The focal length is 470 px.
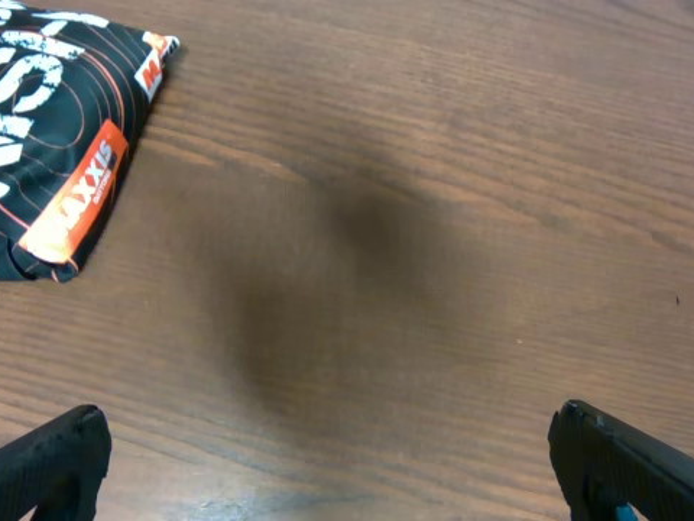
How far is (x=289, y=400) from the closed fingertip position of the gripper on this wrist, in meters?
0.178

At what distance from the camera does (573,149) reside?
34.7cm

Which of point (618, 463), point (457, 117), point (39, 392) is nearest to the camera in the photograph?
point (618, 463)

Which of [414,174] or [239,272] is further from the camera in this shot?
[414,174]

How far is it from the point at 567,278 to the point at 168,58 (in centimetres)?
31.8

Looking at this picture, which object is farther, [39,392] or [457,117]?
[457,117]

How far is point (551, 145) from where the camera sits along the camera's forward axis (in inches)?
13.63

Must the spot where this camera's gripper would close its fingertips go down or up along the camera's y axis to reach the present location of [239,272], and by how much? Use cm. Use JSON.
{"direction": "up", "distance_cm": 2.6}

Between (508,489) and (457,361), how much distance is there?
0.074m

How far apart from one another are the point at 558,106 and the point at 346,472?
30.1 cm

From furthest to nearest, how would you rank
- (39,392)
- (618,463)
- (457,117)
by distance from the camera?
1. (457,117)
2. (39,392)
3. (618,463)

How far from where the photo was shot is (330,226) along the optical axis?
0.305 metres

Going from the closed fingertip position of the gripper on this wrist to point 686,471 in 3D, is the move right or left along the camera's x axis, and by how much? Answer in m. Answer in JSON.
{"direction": "right", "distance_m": 0.051}

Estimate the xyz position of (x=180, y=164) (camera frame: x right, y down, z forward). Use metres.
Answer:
(-0.111, -0.064, 0.309)

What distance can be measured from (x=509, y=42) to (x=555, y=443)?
1.183 feet

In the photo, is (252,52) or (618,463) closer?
(618,463)

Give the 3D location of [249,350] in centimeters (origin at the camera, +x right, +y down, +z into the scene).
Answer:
(-5.7, 5.3, 27.2)

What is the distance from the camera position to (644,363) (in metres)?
0.297

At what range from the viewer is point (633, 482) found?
0.241 feet

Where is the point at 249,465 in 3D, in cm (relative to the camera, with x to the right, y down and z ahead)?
(-5.3, 11.1, 25.1)

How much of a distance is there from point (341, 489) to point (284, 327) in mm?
94

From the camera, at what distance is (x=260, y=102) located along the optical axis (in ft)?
1.091

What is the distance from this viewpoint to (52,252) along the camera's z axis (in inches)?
10.09

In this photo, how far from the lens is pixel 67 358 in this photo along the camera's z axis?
25.9 cm

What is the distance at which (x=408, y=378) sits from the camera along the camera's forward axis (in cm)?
27.7

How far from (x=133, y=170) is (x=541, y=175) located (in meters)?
0.280

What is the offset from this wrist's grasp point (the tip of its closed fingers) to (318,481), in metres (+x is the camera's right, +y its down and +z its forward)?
(-0.011, 0.085, 0.157)
